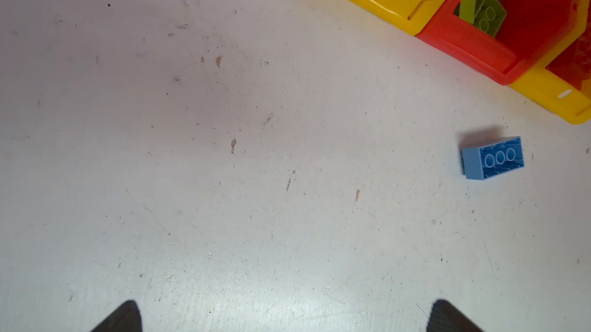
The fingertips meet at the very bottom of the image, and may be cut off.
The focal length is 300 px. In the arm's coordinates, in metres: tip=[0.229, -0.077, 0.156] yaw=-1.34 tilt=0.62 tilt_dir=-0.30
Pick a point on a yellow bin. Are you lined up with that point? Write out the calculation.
Yellow bin: pixel (404, 0)
Where the gripper would land if lowered straight down: (218, 231)
Error right in the picture ≈ 0.145 m
Error up in the picture ≈ 0.176 m
Picture right, in the arm's axes = (cos(yaw), sin(yaw)) = (cos(-1.34), sin(-1.34)) = (0.229, -0.973)
Picture up, in the arm's axes = (-sin(yaw), cos(yaw)) = (0.973, 0.229)
Move = error right × picture right + error up × picture up = 0.145 × (0.229, -0.973) + 0.176 × (0.973, 0.229) = (0.204, -0.101) m
Goal = tip + move = (0.229, -0.077) + (0.204, -0.101) = (0.433, -0.178) m
Length of the move = √(0.204² + (-0.101)²) = 0.228 m
Lined up (within 0.02 m)? 0.228 ≥ 0.02, so no
